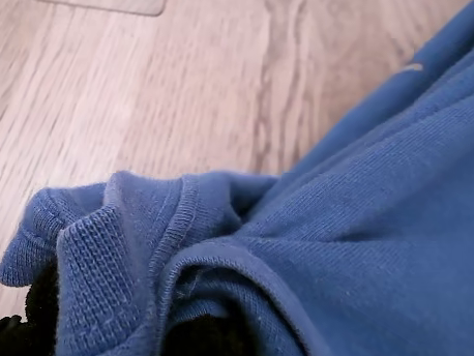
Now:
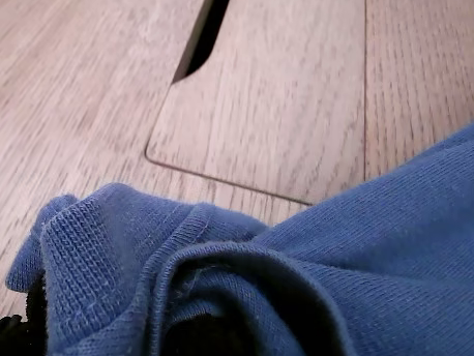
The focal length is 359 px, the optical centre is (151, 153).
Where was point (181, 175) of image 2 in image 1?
[54, 5]
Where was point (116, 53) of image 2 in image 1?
out of view
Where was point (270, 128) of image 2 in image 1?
out of view
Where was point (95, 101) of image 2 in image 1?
out of view
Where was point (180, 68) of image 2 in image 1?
out of view
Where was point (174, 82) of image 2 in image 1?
out of view
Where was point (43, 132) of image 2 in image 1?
out of view
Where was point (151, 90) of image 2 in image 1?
out of view
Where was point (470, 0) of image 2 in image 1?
out of view
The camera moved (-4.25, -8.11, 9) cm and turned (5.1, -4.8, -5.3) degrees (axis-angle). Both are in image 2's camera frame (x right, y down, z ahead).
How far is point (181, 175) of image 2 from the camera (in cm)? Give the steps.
Match in image 1: (54, 5)
Lens distortion: small
With the camera's turn undone = (54, 5) rotated by (-5.1, 4.8, 5.3) degrees = (100, 37)
Shift in y = 37 − 175 = -138 px
Pixels from centre = 37 − 153 = -116 px
Depth = (focal length × move down − pixels from centre × move ahead) / shift = (359 × (-8.11) − (-116) × 9) / (-138) = (-2911.49 − (-1044)) / (-138) = -1867.49 / (-138) = 13.5 cm
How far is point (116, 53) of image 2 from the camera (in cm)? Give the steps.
Match in image 1: out of view, so can't triangulate
Estimated depth ≈ 17.1 cm
